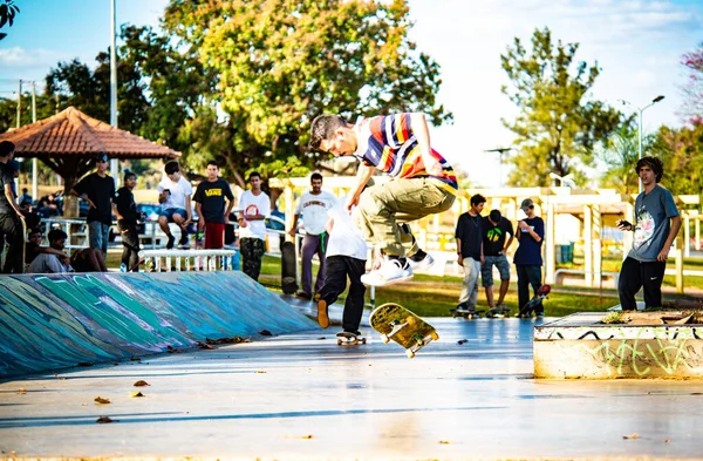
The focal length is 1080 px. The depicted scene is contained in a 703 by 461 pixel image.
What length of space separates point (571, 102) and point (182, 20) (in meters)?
20.2

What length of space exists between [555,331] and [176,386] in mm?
2714

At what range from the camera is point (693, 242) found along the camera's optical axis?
7062 centimetres

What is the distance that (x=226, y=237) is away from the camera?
65.7ft

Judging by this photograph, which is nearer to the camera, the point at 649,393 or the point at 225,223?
the point at 649,393

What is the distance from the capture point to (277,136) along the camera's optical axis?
157ft

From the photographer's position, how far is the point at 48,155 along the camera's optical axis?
25.5m

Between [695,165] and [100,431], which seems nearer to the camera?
[100,431]

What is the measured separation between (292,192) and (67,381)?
60.3 ft

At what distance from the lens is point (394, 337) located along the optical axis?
30.8 feet

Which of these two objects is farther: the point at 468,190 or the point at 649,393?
the point at 468,190

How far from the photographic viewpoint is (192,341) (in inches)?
444

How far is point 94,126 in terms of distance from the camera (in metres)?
26.9

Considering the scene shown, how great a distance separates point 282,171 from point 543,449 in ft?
141

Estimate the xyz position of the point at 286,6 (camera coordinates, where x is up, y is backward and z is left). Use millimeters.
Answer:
(9554, -46031, 2776)

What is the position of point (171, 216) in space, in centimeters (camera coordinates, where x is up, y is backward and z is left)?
(23, -1752, 292)

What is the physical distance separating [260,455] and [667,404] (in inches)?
106

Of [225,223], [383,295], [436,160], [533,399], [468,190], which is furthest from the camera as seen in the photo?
[468,190]

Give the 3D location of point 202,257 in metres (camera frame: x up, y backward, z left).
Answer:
(-0.38, -15.40, 2.13)

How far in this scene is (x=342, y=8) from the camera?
45.6 metres

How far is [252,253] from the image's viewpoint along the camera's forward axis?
17.9m

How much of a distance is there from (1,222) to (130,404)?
6871mm

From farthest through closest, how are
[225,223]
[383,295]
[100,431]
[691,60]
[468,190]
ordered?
[691,60]
[468,190]
[383,295]
[225,223]
[100,431]
